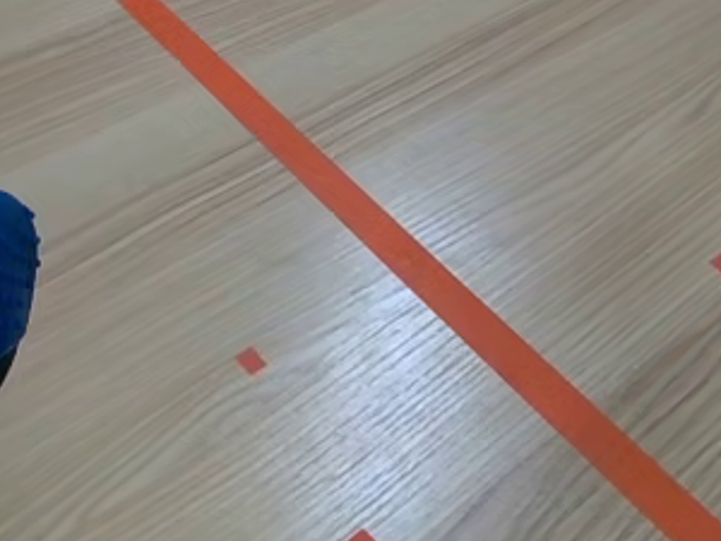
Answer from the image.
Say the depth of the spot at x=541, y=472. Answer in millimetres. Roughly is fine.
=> 350 millimetres.
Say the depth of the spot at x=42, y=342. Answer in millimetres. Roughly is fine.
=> 368 millimetres.
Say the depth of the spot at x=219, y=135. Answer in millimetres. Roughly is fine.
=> 439 millimetres.
